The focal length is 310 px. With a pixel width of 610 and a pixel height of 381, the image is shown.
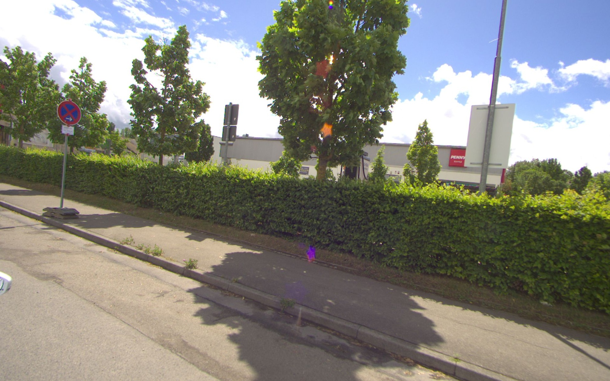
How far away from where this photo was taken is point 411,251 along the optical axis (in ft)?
19.7

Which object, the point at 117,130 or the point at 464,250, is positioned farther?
the point at 117,130

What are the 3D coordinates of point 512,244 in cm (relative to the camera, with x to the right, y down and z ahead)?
(334, 71, 508)

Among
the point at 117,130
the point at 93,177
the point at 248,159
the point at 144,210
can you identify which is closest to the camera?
the point at 144,210

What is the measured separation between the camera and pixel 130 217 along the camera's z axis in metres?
9.46

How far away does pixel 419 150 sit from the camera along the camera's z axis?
2250cm

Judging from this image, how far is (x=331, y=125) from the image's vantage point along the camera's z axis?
6.17m

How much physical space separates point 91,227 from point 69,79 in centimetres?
1081

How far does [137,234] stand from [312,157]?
4.45 m

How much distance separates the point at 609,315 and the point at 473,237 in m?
2.02

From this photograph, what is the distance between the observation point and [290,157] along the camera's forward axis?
8042mm

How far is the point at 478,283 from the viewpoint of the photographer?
5490 millimetres

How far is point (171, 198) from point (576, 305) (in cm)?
1000

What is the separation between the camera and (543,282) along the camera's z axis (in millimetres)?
4929

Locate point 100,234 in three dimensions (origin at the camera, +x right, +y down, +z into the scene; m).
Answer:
(-4.47, 0.74, 6.81)

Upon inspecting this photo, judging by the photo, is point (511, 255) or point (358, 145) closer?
point (511, 255)

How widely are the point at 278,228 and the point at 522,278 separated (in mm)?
5003

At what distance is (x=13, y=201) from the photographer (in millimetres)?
10241

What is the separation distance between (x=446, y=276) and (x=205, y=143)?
53517mm

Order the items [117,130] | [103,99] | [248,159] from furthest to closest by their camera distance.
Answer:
[248,159] > [117,130] > [103,99]

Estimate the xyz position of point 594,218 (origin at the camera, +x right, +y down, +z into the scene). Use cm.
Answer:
(412, 27, 448)

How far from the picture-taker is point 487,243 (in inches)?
209
